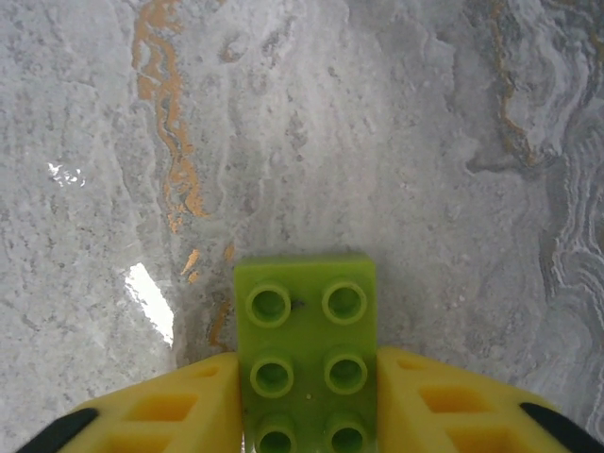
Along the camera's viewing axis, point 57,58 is 0.083 m out.
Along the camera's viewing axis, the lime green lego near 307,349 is 0.084 m out.
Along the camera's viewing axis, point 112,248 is 0.088 m out.
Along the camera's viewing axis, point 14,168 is 0.085 m out.
